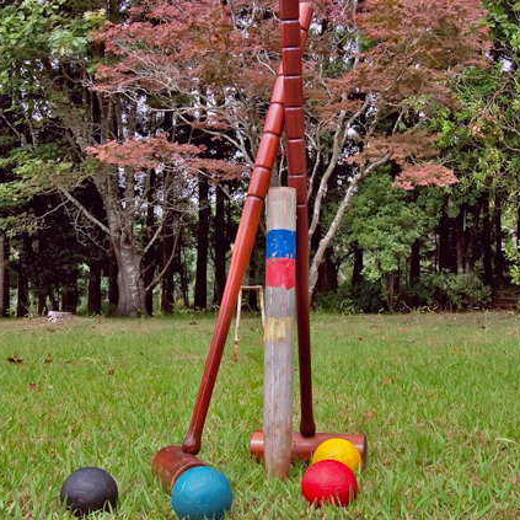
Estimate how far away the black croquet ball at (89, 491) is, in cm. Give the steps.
Opposite edges: (60, 491), (118, 491)
True size ≈ 18.6 cm
Size in pixels = 118 - 60 = 58 px
Focal length ≈ 610 px
Depth = focal length * true size / size in pixels = 610 * 18.6 / 58 = 195.6 cm
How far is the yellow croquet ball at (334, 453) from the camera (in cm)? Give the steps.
Opposite edges: (313, 454), (362, 464)
True size ≈ 18.6 cm
Size in pixels = sqrt((362 - 313)^2 + (464 - 454)^2) = 50 px
Depth = focal length * true size / size in pixels = 610 * 18.6 / 50 = 226.9 cm
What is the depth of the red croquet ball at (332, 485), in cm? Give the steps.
Opposite edges: (301, 482), (357, 482)
True size ≈ 18.2 cm
Size in pixels = 357 - 301 = 56 px
Depth = focal length * true size / size in pixels = 610 * 18.2 / 56 = 198.2 cm
